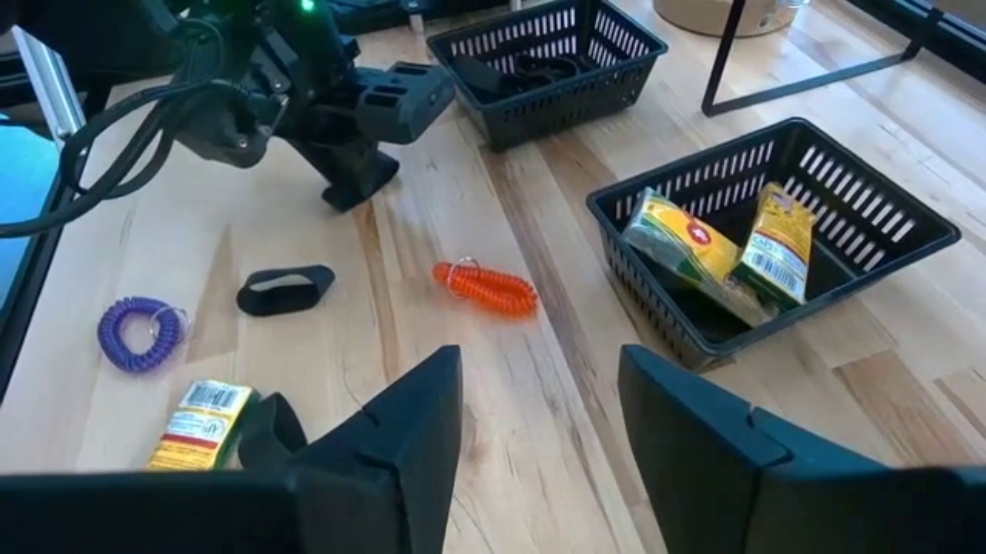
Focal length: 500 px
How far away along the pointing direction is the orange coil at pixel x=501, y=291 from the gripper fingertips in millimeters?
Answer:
183
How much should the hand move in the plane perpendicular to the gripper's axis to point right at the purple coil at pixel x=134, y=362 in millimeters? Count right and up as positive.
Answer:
[-225, -92]
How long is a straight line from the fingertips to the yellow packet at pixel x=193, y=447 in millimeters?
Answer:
223
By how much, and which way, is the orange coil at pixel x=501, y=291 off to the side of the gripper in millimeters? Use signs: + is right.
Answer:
-12
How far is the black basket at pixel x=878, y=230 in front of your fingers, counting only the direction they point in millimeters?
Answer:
176
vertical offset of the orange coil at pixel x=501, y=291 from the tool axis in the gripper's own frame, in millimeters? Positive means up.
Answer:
-59
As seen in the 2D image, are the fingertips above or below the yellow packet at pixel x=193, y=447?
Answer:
above
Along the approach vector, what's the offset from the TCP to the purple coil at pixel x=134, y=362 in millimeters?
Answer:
155
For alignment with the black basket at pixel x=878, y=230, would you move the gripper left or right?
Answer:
right
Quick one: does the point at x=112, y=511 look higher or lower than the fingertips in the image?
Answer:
lower
